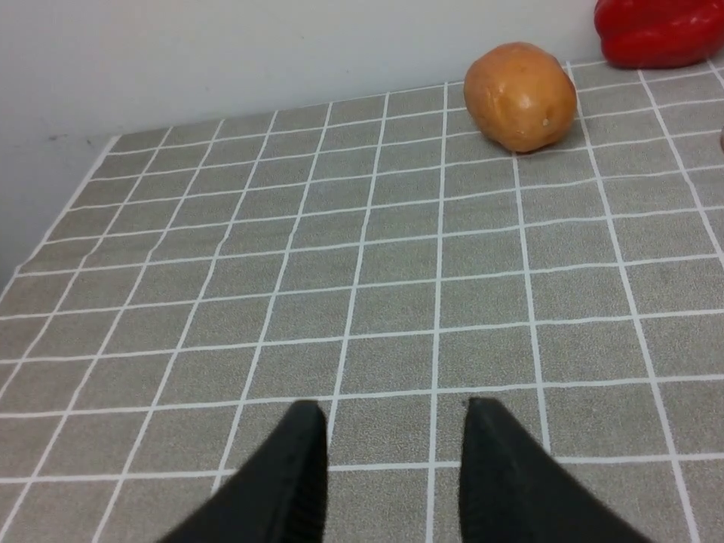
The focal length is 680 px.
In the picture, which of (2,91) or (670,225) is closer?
(670,225)

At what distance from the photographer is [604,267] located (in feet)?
1.122

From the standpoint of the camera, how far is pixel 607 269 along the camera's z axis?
340 millimetres

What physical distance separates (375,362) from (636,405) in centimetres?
11.6

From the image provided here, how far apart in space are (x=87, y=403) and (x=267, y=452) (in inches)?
10.90

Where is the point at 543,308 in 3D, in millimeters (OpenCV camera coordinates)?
(88, 18, 329)

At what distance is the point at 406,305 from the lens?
0.348 m

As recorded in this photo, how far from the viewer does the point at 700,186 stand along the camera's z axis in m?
0.375

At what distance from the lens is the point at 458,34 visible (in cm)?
50.7

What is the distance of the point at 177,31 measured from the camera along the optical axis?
514 mm

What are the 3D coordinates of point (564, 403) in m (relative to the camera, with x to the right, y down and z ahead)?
(0.085, 0.056, 0.285)

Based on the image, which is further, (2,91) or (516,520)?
(2,91)

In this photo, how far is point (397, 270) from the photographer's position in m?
0.371

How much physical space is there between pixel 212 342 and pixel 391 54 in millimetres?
277

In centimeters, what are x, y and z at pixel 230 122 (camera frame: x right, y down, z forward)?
(-10.4, -11.8, 54.4)

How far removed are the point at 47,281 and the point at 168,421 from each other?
0.528ft

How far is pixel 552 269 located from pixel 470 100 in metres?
0.150

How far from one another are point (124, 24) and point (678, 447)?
463mm

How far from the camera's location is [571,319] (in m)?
0.320

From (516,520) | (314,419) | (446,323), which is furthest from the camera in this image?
(446,323)

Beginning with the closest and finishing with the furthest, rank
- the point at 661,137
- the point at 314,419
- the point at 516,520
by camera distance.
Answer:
the point at 516,520 → the point at 314,419 → the point at 661,137

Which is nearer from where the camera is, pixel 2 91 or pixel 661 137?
pixel 661 137

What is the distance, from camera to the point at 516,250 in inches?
14.37
